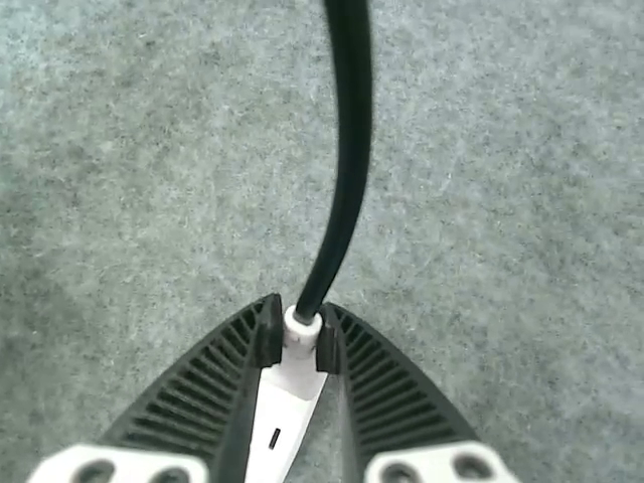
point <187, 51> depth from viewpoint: 21 centimeters
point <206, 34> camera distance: 21 centimeters
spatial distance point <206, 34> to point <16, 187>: 11 centimeters
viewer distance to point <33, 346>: 17 centimeters
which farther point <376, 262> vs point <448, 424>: Point <376, 262>
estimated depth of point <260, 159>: 20 centimeters
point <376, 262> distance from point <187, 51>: 13 centimeters
